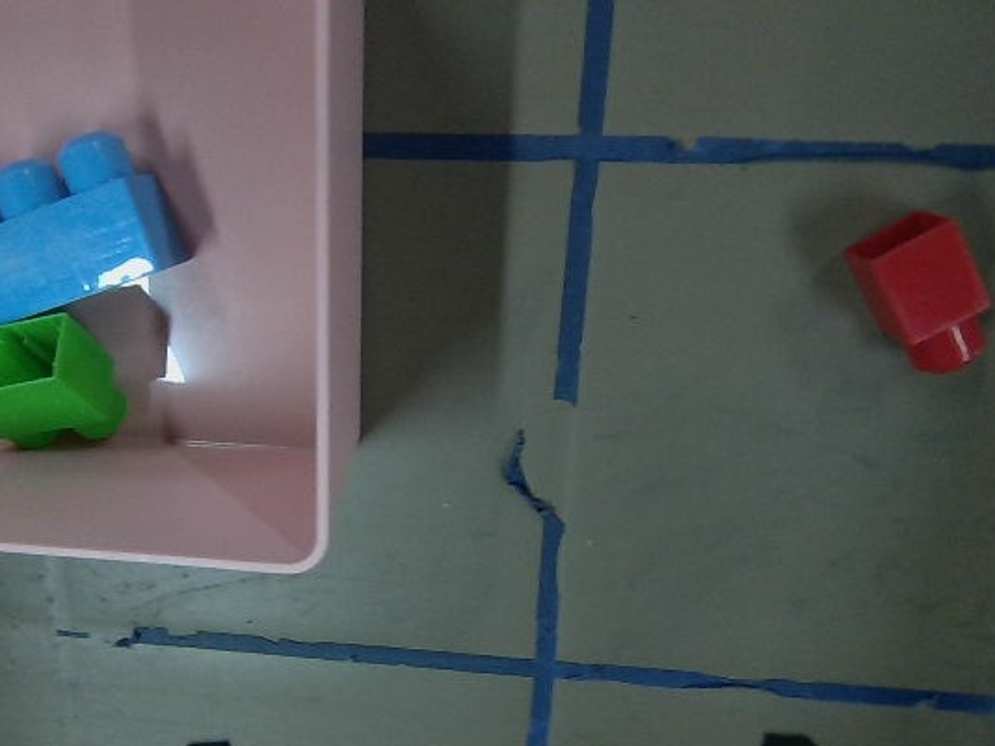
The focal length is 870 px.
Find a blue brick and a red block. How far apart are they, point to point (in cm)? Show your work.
Blue brick: at (58, 250), depth ≈ 34.3 cm
Red block: at (917, 274), depth ≈ 31.4 cm
Difference in the image plane ≈ 32.5 cm
Depth difference = 34.3 - 31.4 = 2.9 cm
Distance = √(difference in the image plane² + depth difference²) = √(32.5² + 2.9²) = 32.6 cm
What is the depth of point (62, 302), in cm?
34.9
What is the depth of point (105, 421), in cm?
38.0
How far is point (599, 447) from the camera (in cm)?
38.0
